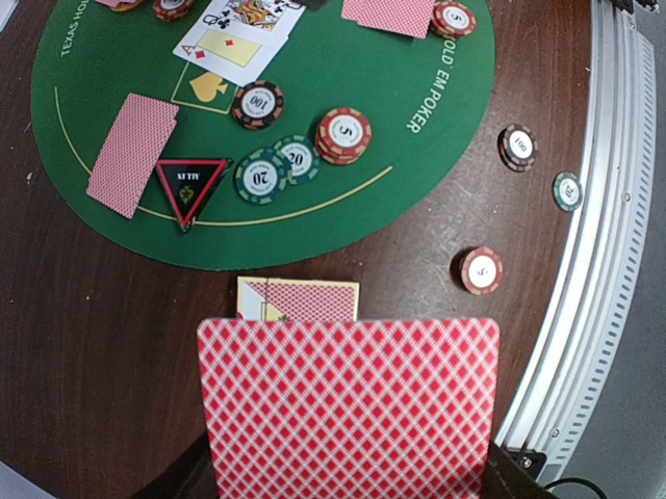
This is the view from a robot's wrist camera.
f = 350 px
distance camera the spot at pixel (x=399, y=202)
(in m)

0.278

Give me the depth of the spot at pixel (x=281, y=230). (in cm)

26.9

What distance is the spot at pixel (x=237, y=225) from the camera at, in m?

0.266

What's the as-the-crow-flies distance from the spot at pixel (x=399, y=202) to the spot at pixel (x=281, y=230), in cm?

9.6

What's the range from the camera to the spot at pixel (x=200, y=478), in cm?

6.1

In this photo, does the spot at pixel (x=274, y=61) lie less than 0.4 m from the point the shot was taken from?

yes

